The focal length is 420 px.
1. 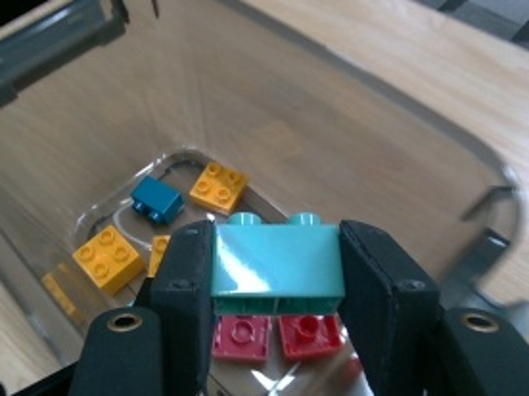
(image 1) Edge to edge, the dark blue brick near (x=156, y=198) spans 4 centimetres.
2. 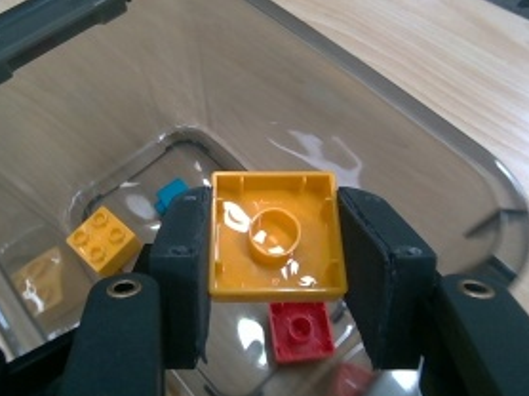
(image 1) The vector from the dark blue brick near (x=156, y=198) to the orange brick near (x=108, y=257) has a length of 5 centimetres.
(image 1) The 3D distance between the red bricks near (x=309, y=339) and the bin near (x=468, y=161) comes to 12 centimetres.
